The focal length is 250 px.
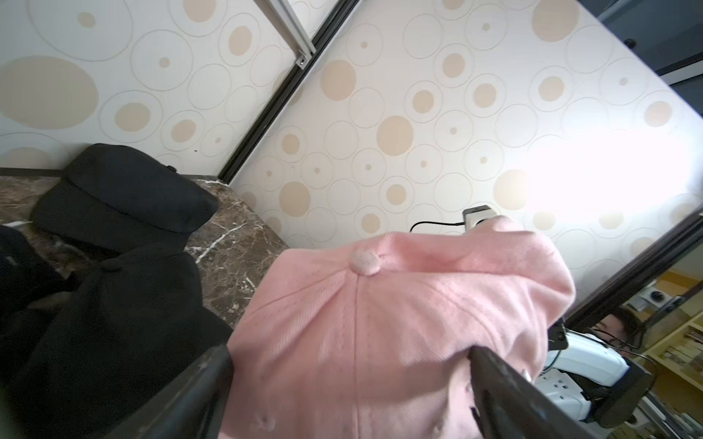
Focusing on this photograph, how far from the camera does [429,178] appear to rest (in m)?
0.717

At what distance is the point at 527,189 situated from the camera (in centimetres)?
68.3

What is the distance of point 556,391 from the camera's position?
443mm

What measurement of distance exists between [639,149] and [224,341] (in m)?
1.025

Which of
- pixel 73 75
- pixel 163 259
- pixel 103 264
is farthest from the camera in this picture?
pixel 73 75

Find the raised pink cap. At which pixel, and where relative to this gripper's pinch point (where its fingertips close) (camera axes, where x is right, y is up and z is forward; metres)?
(400, 322), offset (0.018, 0.015, -0.006)

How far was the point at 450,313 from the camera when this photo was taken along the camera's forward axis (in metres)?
0.089

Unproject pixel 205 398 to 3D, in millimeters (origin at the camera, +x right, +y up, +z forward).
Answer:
(-45, -54, 78)

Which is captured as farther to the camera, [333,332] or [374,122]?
[374,122]

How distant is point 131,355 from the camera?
0.198 meters

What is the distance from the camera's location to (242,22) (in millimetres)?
494

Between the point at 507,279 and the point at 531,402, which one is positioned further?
the point at 507,279

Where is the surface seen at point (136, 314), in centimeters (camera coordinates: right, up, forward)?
(-18.7, -7.9, 21.6)

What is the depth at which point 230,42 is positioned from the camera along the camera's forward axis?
503mm

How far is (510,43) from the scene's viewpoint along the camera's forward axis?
0.643 m

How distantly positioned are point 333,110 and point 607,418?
2.829 feet

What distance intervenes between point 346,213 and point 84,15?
1.990 feet

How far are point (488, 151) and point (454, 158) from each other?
91 mm
